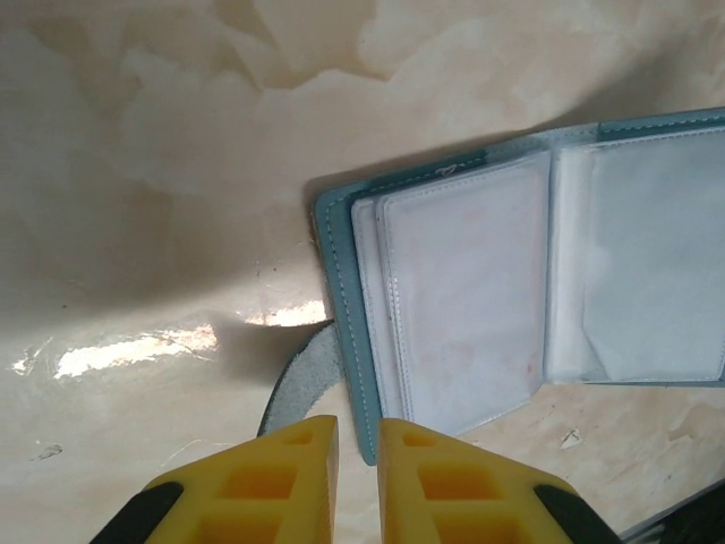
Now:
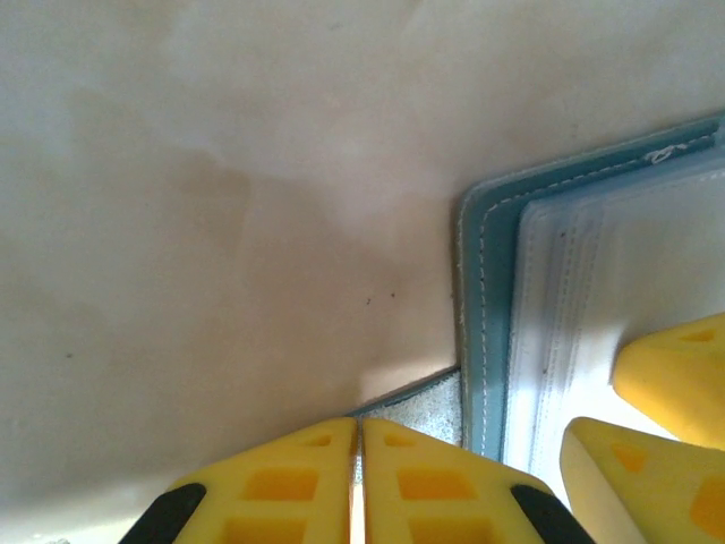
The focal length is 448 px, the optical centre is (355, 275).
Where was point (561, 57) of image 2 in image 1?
[360, 116]
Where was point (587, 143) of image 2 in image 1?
[393, 165]
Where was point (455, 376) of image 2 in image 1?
[332, 325]
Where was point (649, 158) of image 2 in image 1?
[439, 172]
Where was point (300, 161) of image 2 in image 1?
[202, 184]
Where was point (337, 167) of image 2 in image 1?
[225, 186]
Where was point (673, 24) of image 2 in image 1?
[431, 93]
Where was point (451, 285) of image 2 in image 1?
[316, 261]
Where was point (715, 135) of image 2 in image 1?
[486, 157]
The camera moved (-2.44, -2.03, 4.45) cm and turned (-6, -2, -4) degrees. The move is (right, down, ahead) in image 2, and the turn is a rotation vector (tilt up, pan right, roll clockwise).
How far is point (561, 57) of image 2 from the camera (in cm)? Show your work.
In image 1: (360, 116)
Lens distortion: small
Without the rotation = (360, 116) rotated by (6, 2, 4) degrees = (390, 62)
Parallax in x = 390 - 561 = -171 px
Pixels from centre = 390 - 355 = 35 px
Depth = (focal length × move right - pixels from centre × move ahead) / parallax = (448 × (-2.44) - 35 × 4.45) / (-171) = (-1093.12 - 155.75) / (-171) = -1248.87 / (-171) = 7.3 cm
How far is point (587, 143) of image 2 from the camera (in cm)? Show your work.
In image 1: (393, 165)
Lens distortion: small
Without the rotation = (393, 165) rotated by (6, 2, 4) degrees = (420, 117)
Parallax in x = 420 - 587 = -167 px
Pixels from centre = 420 - 355 = 65 px
Depth = (focal length × move right - pixels from centre × move ahead) / parallax = (448 × (-2.44) - 65 × 4.45) / (-167) = (-1093.12 - 289.25) / (-167) = -1382.37 / (-167) = 8.3 cm
